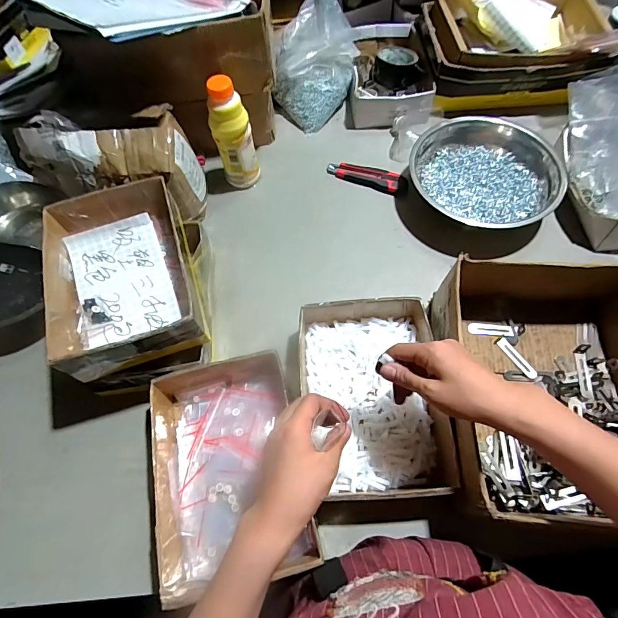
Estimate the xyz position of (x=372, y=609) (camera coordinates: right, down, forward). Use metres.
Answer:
(0.045, 0.212, 0.269)

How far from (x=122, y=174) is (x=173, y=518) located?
478 mm

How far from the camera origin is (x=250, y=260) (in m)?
0.69

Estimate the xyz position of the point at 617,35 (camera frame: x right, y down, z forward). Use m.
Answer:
(0.528, -0.469, 0.653)

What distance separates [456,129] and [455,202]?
125 millimetres

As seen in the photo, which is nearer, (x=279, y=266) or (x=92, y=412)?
(x=92, y=412)

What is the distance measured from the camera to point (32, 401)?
564 mm

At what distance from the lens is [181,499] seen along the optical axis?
47.6cm

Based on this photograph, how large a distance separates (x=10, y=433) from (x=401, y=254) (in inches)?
25.95

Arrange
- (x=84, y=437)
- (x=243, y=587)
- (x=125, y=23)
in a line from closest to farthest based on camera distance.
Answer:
(x=243, y=587), (x=125, y=23), (x=84, y=437)

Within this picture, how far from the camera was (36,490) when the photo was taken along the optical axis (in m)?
0.51

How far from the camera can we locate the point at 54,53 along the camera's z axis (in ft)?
2.25

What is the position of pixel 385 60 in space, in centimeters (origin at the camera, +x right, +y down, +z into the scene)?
(16.5, -53.1, 81.6)

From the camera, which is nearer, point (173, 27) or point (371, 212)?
point (173, 27)

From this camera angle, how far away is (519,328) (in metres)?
0.56

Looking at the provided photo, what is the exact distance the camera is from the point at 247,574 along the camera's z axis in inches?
12.64

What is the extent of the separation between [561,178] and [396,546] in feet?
1.96

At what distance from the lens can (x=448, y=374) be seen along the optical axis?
0.36 meters

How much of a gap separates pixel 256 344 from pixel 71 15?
48.3cm

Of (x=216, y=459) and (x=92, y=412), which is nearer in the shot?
(x=216, y=459)

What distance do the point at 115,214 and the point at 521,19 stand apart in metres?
0.80

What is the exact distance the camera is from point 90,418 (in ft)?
1.86

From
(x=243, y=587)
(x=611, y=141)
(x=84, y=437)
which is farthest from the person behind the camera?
(x=611, y=141)
